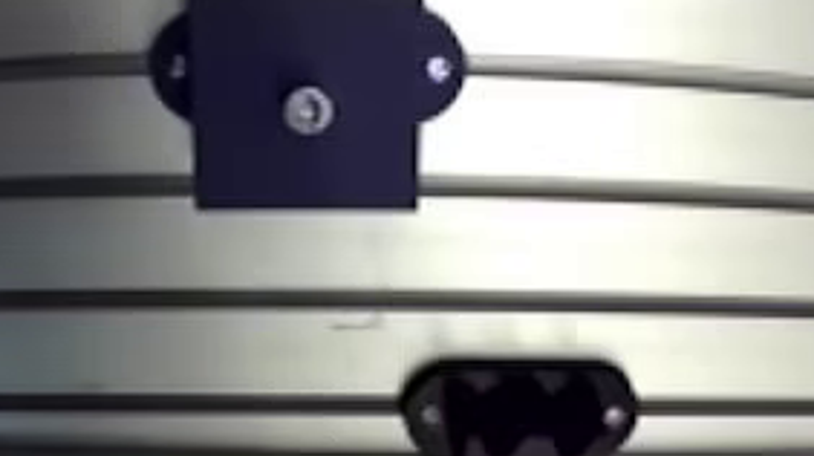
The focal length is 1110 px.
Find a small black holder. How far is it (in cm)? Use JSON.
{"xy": [310, 62], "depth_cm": 34.1}
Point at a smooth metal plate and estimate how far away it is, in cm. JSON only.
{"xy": [477, 246], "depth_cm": 44.4}
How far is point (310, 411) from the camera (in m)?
0.484
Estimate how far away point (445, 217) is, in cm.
43.8
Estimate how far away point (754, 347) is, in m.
0.462
